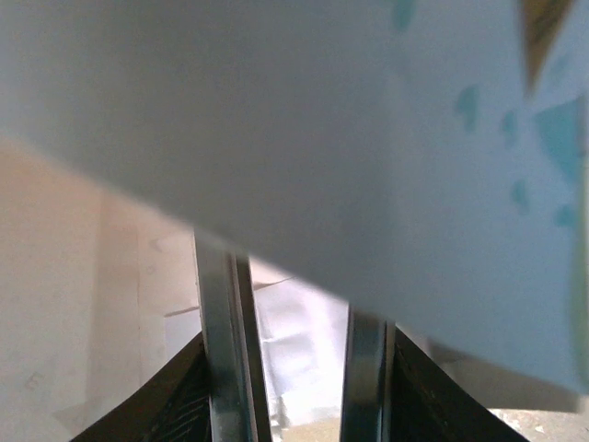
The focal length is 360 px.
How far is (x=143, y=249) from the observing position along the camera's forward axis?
11.48 inches

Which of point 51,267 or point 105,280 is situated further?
point 51,267

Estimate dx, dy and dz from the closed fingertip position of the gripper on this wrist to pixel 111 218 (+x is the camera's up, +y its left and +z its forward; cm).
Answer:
(3.3, 15.4, 20.5)

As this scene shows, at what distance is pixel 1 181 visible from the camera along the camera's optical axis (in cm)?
35.8

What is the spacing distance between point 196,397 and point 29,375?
0.45m

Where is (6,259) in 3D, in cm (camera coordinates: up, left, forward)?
(-4.3, 31.0, 38.4)

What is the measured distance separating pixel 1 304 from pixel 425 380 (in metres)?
0.50

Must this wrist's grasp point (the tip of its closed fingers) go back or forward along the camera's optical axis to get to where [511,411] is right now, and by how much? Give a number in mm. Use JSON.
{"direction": "forward", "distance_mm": 101}

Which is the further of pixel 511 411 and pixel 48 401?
pixel 48 401

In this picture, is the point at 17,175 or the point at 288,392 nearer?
the point at 288,392

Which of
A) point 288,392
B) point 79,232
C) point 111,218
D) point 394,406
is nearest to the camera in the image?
point 394,406

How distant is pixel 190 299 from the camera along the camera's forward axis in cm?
28.0

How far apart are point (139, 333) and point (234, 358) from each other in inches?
10.88

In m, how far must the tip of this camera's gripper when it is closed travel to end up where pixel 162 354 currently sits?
0.26

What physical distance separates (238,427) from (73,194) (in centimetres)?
31.0

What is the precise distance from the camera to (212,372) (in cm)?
8.0

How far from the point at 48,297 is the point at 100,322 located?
0.08 m

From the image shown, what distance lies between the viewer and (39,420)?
1.284ft

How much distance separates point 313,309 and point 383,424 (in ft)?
0.53

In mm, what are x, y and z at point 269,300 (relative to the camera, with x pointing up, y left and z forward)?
(-56, 18, 250)

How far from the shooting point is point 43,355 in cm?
39.0

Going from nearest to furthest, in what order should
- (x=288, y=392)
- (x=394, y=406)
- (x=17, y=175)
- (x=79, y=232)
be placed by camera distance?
(x=394, y=406) < (x=288, y=392) < (x=79, y=232) < (x=17, y=175)

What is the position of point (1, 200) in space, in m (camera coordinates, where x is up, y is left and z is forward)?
(0.019, 0.300, 0.365)

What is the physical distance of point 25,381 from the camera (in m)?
0.40

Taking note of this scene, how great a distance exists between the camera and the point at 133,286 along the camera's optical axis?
12.00 inches

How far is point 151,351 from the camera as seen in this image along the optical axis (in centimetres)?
31.3

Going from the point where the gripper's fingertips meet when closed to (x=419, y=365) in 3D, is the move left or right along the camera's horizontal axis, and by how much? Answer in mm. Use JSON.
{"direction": "right", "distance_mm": 22}
